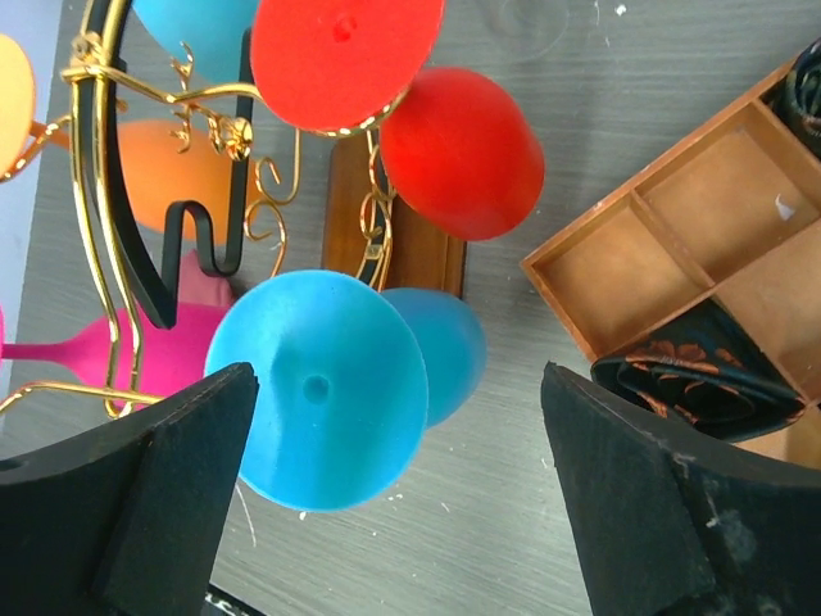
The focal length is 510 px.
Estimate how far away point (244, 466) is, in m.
0.16
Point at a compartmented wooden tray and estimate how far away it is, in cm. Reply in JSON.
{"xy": [720, 221], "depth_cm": 34.7}
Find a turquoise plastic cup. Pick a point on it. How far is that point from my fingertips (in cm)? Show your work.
Where the fingertips would meet: at (396, 374), depth: about 14.9 cm
Turquoise plastic cup: at (331, 352), depth: about 15.3 cm
Forward = object depth - fingertip depth = 15.3 - 14.9 = 0.4 cm
Right of the fingertips: about -2.0 cm
Down from the fingertips: about -0.6 cm
Straight-line distance = sqrt(forward^2 + right^2 + down^2) = sqrt(0.4^2 + (-2.0)^2 + (-0.6)^2) = 2.1 cm
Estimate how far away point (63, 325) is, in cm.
65.0
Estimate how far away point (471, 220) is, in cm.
26.4
